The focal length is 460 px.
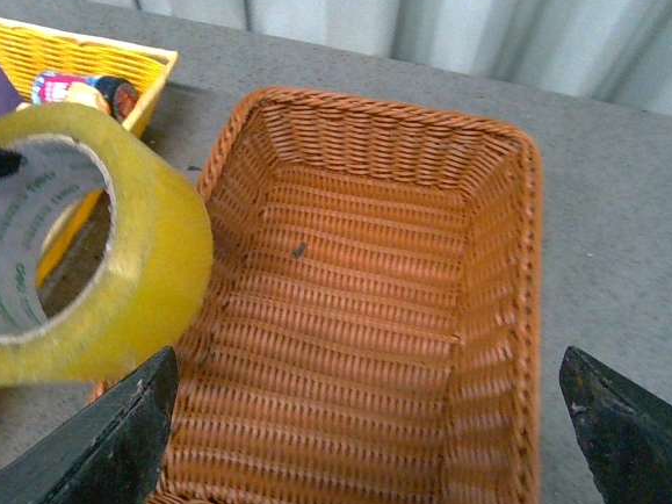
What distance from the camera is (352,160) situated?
0.41 meters

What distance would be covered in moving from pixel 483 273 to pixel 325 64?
1.017 feet

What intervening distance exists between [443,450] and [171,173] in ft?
0.76

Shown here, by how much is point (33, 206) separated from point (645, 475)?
0.24 metres

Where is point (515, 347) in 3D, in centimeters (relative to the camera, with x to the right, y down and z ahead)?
(10.7, 5.7, 27.8)

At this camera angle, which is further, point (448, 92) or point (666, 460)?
point (448, 92)

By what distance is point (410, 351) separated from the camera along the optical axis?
0.32 meters

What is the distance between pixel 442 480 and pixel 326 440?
75 millimetres

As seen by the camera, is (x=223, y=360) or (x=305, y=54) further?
(x=305, y=54)

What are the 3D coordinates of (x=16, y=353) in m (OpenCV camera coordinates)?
(-0.110, 0.035, 0.155)

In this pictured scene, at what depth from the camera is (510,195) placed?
1.160ft

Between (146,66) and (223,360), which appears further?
(146,66)

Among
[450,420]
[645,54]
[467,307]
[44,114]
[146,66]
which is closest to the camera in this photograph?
[44,114]

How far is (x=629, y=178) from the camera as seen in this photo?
0.44 meters

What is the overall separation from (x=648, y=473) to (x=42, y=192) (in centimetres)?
23.7

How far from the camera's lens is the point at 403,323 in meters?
0.34

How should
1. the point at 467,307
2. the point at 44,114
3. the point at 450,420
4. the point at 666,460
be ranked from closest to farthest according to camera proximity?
1. the point at 666,460
2. the point at 44,114
3. the point at 450,420
4. the point at 467,307

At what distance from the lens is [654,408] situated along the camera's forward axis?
3.17 inches

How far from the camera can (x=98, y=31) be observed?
21.08 inches

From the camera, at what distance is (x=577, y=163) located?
0.45m

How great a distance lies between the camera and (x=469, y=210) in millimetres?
390

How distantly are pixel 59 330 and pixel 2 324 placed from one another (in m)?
0.05

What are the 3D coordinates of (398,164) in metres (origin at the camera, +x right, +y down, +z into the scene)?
(0.054, -0.075, 0.399)
